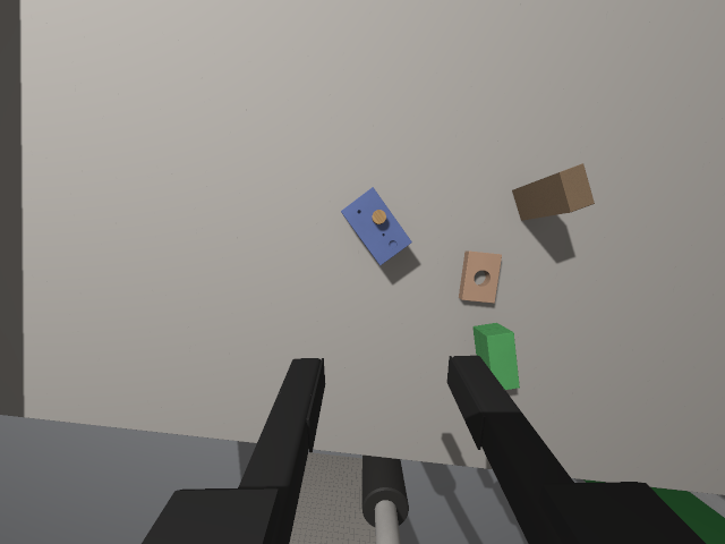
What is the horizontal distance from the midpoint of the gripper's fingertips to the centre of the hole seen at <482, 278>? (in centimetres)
19.8
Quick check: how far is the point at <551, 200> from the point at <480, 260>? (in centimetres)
13.0
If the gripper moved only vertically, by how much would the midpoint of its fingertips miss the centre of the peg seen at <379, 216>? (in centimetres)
10.2
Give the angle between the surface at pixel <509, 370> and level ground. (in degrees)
0
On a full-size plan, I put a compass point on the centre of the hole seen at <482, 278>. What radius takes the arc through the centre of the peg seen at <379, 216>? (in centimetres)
20.9
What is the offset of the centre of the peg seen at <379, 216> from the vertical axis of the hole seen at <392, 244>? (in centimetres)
4.7
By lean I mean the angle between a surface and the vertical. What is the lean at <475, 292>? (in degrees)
90
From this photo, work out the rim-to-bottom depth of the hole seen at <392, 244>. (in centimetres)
0.4
